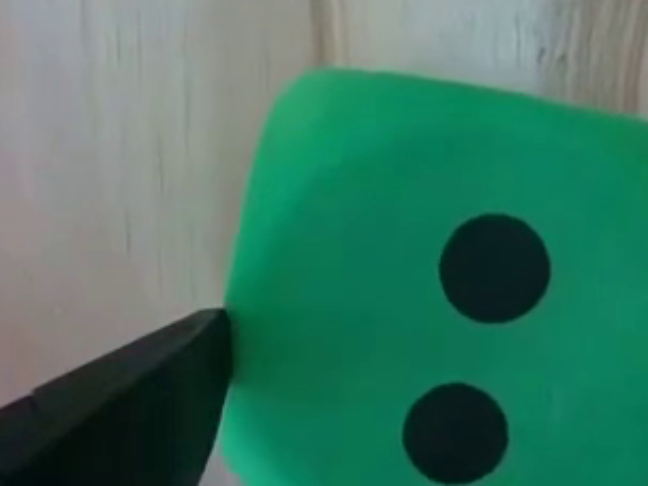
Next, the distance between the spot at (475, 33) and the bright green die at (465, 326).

distance from the spot at (475, 33) to the bright green die at (465, 326) is roughly 97 millimetres

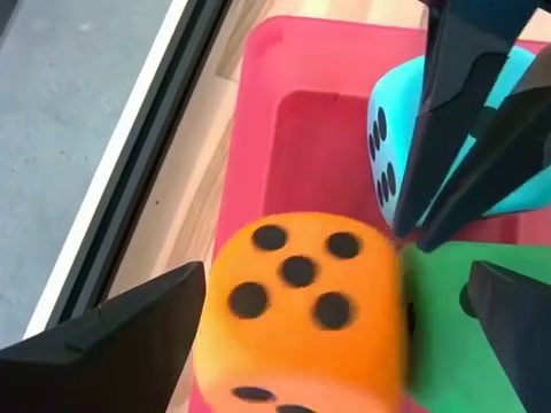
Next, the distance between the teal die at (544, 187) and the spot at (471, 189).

distance from the teal die at (544, 187) to the spot at (471, 189) is roughly 93 millimetres

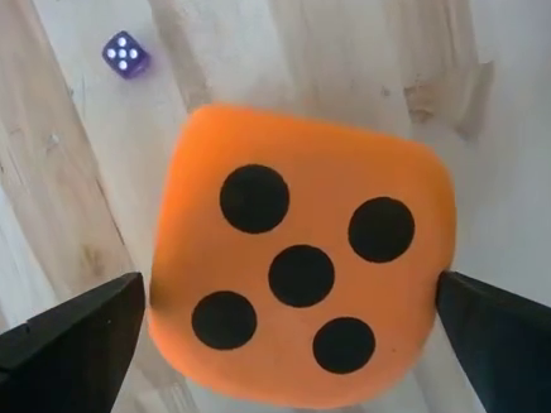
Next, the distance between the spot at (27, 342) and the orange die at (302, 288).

distance from the spot at (27, 342) to the orange die at (302, 288) is roughly 58 millimetres

